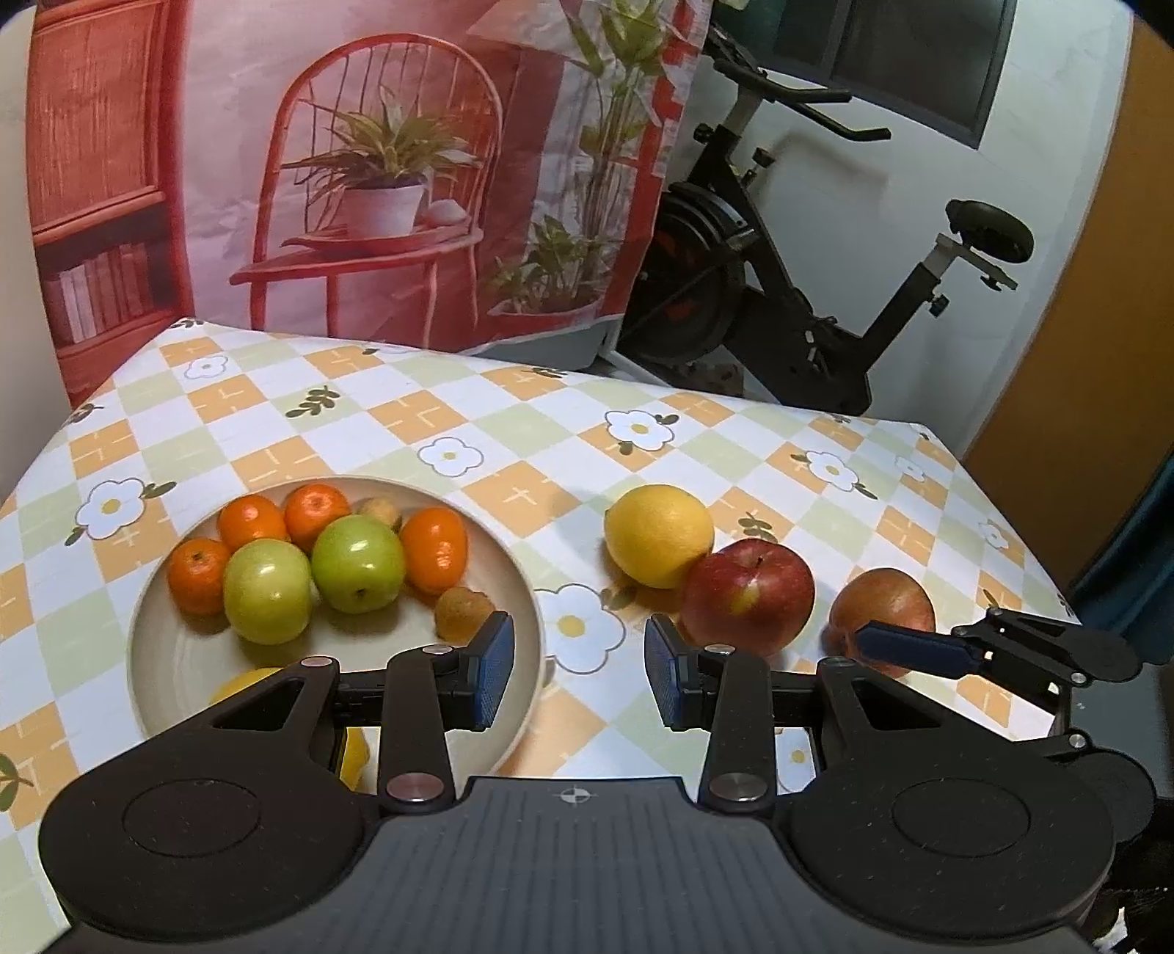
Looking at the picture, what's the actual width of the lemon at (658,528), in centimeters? 5.3
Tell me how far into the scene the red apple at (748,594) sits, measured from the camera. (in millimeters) 244
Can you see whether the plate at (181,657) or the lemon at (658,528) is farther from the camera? lemon
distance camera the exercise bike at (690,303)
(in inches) 52.1
